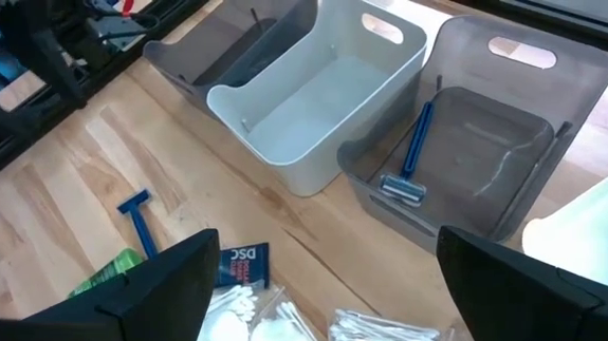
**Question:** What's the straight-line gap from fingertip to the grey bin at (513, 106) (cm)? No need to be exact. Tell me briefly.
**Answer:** About 33 cm.

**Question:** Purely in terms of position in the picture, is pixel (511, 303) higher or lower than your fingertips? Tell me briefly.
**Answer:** In the picture, pixel (511, 303) appears lower than the fingertips.

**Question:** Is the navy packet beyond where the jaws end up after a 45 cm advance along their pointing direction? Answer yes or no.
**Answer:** no

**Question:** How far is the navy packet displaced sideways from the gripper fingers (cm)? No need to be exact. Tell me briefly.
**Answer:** Maybe 7 cm left.

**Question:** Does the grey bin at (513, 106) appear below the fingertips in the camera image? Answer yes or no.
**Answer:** No.

